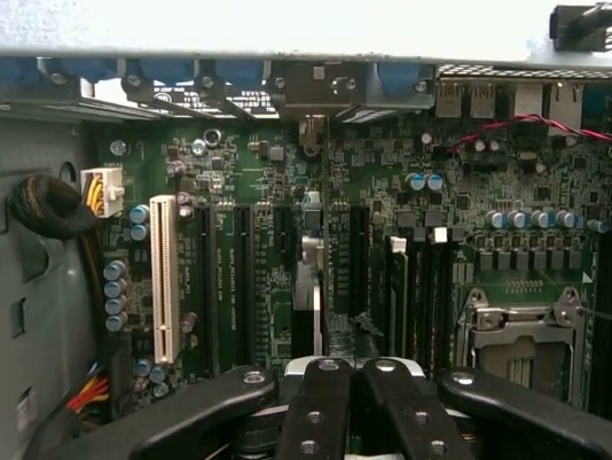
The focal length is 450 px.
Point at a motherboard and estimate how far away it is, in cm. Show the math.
Location: (426, 239)
Endpoints: (103, 244), (597, 244)
Span in the image = 597 - 103 = 494 px
Actual span: about 27.3 cm
Depth = focal length * actual span / span in the image = 450 * 27.3 / 494 = 24.9 cm
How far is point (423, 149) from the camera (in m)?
0.24
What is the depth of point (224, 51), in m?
0.09
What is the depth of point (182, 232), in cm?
23.7
